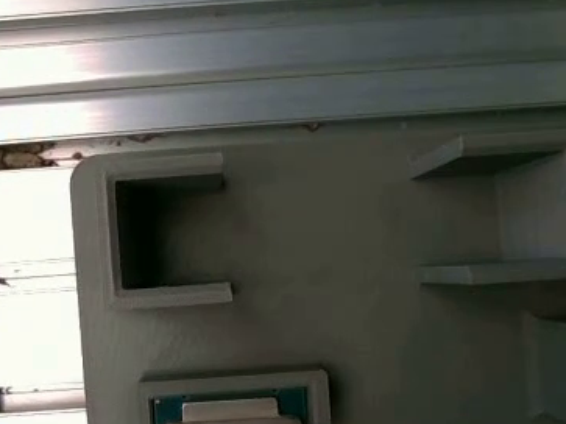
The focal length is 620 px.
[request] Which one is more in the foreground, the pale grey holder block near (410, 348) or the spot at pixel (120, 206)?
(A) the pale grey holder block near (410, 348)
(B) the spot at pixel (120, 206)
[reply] (B) the spot at pixel (120, 206)
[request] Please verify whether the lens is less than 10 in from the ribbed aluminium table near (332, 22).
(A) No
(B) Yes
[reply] (B) Yes
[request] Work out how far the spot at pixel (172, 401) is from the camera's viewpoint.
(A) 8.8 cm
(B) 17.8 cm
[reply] (B) 17.8 cm
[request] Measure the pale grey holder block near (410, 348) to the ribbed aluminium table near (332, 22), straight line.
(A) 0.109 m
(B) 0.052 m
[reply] (A) 0.109 m
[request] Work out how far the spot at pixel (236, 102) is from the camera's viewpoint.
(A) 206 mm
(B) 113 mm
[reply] (A) 206 mm
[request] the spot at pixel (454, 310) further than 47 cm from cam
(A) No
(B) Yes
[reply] (A) No
